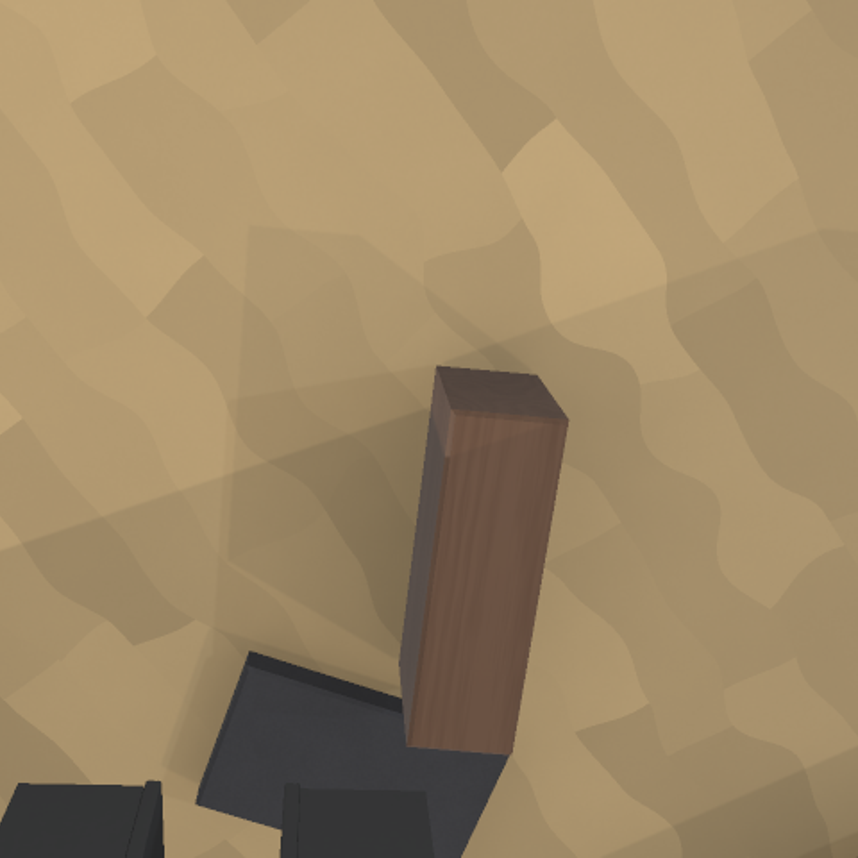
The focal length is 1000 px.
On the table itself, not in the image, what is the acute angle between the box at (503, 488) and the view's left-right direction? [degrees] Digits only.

83

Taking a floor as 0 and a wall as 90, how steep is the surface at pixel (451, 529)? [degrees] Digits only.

0

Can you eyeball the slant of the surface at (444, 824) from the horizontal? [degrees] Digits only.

0

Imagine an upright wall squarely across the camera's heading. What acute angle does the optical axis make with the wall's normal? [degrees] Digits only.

72

